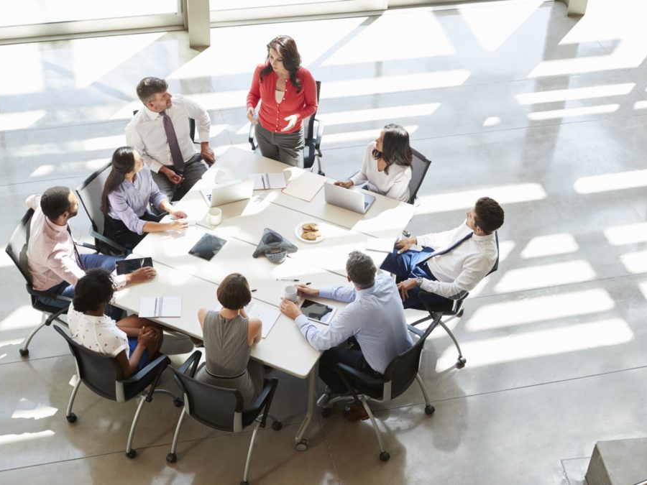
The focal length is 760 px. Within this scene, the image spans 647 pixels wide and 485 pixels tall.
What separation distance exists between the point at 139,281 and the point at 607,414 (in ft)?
10.5

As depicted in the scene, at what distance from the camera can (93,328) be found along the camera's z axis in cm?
429

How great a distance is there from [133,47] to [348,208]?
13.0ft

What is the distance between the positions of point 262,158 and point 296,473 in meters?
2.39

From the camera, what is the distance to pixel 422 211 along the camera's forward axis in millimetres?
6480

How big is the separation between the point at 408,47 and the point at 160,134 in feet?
12.0

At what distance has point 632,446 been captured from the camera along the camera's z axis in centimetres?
456

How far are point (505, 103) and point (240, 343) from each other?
4613 mm

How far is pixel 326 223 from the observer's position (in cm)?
528

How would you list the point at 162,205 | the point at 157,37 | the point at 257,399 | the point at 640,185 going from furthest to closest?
1. the point at 157,37
2. the point at 640,185
3. the point at 162,205
4. the point at 257,399

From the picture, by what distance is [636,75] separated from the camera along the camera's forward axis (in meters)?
8.10

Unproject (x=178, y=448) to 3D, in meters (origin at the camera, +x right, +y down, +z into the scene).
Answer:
(-0.90, 1.29, 4.76)

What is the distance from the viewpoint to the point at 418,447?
15.9 ft

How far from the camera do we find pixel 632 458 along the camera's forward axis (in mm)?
4506

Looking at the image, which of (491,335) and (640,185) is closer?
(491,335)

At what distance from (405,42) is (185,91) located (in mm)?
2547

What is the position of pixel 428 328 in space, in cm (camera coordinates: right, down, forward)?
(59, 49, 426)

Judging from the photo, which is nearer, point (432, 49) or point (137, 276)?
point (137, 276)

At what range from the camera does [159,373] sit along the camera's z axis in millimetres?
4619

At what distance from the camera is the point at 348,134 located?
725 cm

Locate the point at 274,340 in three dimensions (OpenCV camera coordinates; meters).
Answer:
(-0.29, 0.58, 4.48)

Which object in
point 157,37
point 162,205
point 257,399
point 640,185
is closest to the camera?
point 257,399
